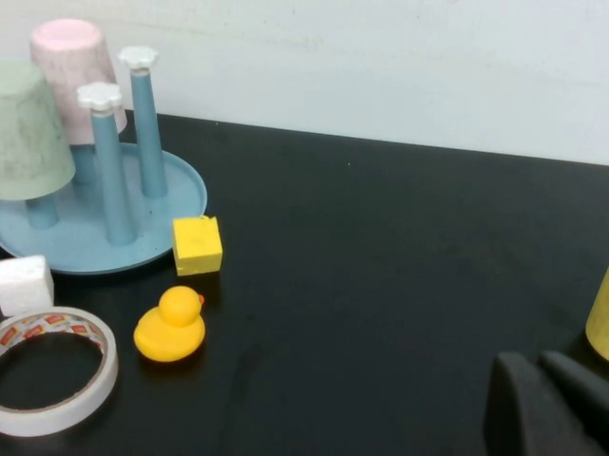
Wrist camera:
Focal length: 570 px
1. Work out how far point (71, 275) is from the stand located at (182, 195).
About 10.3 cm apart.
2. depth of the stand located at (182, 195)
43.9 cm.
3. Given point (237, 293) and point (583, 61), return the one farther from the camera.
Point (583, 61) is the farther one.
4. Compute the depth of point (178, 304) in camera coordinates.
It's about 33.1 cm away.
5. the camera and point (81, 227) more than 80 cm apart?
No.
6. Does point (355, 380) fall at a range of less than 20 cm from the camera?
No.
